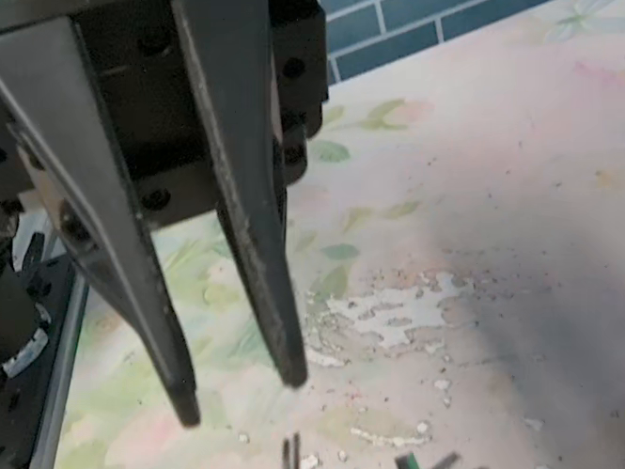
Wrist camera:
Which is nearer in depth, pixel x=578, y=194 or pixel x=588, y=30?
pixel x=578, y=194
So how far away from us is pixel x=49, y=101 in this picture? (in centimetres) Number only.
11.0
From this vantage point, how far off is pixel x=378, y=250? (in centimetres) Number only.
43.3
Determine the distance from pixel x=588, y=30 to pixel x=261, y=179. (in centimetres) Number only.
55.6
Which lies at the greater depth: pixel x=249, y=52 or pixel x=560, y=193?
pixel x=560, y=193
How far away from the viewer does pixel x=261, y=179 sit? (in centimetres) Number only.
11.9
